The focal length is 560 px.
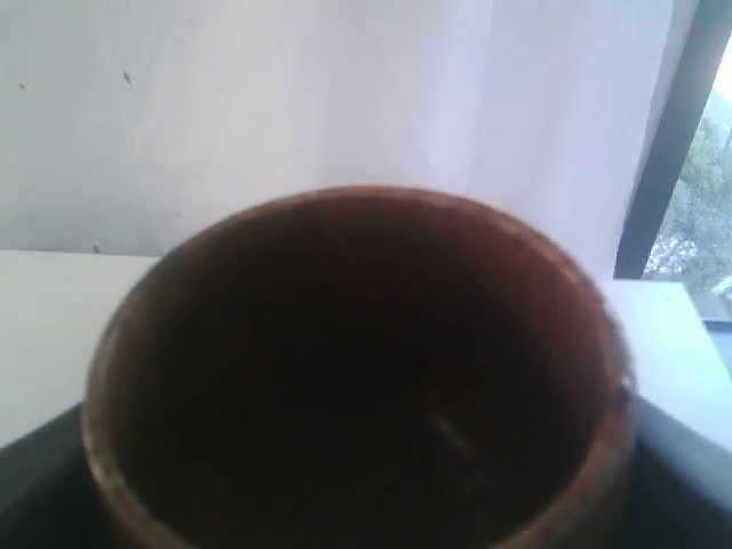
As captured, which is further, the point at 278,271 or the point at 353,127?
the point at 353,127

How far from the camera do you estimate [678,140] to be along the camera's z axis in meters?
0.516

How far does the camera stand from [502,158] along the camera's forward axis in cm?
51.2

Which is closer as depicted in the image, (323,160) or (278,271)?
(278,271)

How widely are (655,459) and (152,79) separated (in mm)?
519

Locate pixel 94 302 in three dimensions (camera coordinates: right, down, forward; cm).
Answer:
(-24.9, 5.0, 52.3)

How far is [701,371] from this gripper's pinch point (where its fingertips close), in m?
0.391

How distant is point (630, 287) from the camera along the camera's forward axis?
0.497 meters

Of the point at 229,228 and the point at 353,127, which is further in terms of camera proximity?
the point at 353,127

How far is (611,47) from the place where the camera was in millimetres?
449

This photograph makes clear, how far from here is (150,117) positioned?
525 millimetres

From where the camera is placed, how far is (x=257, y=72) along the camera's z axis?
49.0 cm

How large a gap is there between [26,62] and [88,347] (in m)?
0.260

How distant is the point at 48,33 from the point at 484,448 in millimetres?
531

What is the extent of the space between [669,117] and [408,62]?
24.0 cm

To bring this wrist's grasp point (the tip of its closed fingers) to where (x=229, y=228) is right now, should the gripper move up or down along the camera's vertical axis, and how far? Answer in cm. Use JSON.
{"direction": "up", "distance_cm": 3.7}

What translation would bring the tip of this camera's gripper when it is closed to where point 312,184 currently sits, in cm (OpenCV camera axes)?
(-5.1, -9.5, 42.4)

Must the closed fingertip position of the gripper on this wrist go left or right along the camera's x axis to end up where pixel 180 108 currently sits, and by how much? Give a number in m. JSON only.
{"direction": "left", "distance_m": 0.169}

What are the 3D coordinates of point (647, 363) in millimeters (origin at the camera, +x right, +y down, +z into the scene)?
(212, 86, 426)

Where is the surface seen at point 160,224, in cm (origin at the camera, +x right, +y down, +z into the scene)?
(-21.3, -2.5, 59.2)

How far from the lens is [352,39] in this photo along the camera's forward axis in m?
0.465

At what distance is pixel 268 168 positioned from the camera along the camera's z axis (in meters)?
0.541

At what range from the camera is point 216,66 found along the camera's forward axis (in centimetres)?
49.0

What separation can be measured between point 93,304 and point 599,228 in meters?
0.480

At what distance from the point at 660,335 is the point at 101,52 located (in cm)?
52.3
